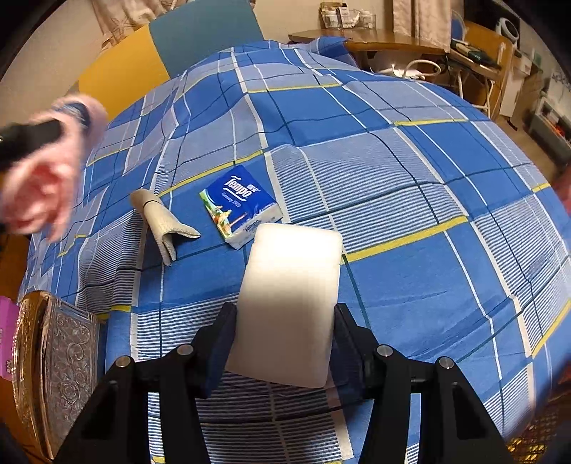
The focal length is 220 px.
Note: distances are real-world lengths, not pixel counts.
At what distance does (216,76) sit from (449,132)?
441 mm

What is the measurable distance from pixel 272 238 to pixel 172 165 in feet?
0.824

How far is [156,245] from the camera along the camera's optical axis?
8.75 inches

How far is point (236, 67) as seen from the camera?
0.345 meters

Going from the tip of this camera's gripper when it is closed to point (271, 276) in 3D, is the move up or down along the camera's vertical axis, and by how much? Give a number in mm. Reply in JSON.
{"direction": "up", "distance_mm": 21}

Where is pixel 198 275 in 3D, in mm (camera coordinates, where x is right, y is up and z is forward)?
(-79, -24, 191)

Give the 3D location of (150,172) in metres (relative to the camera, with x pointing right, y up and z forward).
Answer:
(-0.222, 0.127, 0.299)

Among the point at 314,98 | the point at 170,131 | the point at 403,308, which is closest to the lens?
the point at 403,308

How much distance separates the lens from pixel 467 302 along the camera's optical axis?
0.409ft

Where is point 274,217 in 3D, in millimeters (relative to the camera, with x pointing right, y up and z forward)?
(-8, 29, 194)

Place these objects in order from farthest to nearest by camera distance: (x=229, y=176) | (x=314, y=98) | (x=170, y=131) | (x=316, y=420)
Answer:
(x=170, y=131) > (x=314, y=98) > (x=229, y=176) > (x=316, y=420)

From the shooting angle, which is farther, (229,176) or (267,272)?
(229,176)

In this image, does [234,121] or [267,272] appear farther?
[234,121]

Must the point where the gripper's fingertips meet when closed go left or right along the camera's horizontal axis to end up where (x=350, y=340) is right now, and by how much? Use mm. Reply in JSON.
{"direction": "right", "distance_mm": 27}

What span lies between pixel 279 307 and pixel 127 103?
938 millimetres

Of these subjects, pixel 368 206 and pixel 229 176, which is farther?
pixel 229 176

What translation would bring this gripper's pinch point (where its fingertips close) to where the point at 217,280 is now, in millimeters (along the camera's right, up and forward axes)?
(-59, 9, 55)

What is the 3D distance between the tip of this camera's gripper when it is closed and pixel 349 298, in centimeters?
5.2

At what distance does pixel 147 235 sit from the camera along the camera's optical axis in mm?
233

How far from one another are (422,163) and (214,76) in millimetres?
424

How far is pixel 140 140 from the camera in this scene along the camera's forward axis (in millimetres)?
439

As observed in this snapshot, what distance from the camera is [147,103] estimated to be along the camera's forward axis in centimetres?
50.4

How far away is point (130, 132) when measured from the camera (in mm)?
458

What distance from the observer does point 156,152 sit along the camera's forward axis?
35.1 centimetres

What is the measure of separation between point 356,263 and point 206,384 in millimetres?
136

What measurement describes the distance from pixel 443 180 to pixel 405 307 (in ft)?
0.484

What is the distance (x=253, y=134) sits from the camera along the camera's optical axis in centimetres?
26.9
